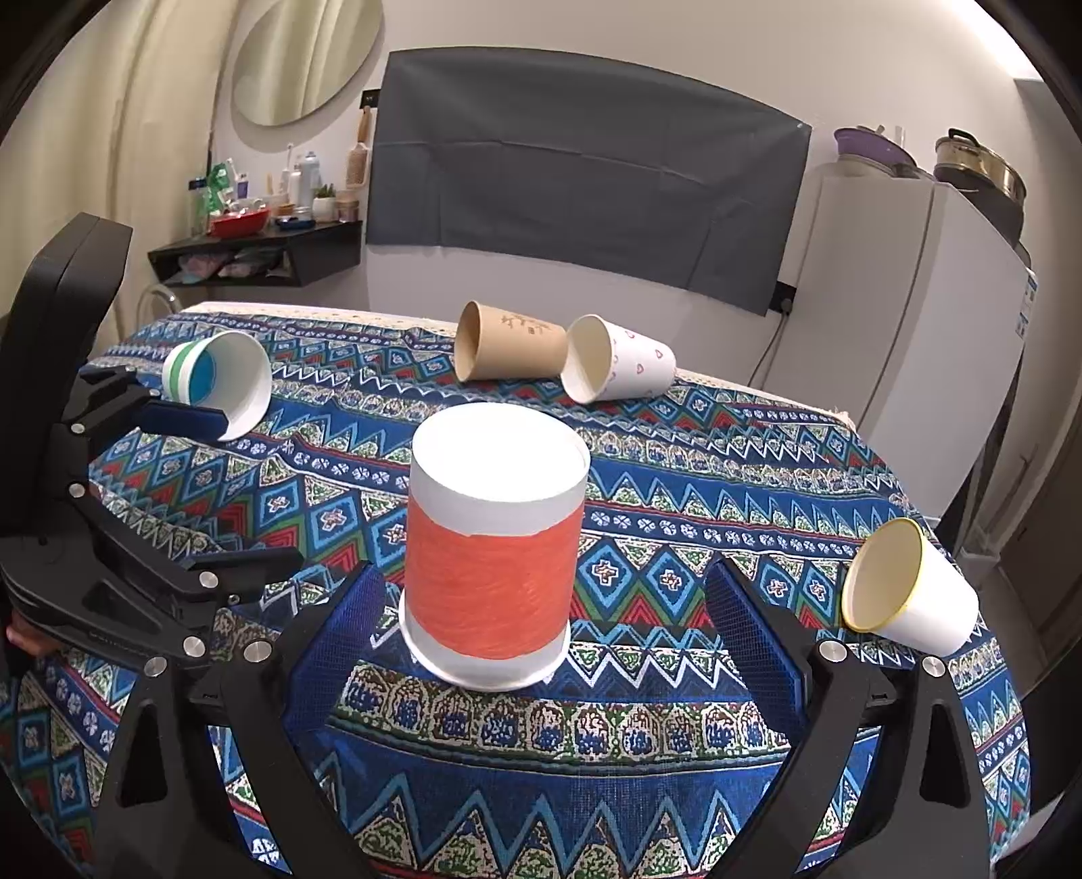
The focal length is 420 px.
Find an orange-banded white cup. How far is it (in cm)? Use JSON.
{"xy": [498, 474], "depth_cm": 11.2}
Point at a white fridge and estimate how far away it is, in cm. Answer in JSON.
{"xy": [862, 318], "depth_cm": 65.7}
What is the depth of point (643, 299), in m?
1.025
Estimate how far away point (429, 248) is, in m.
0.999
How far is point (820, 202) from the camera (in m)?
0.784
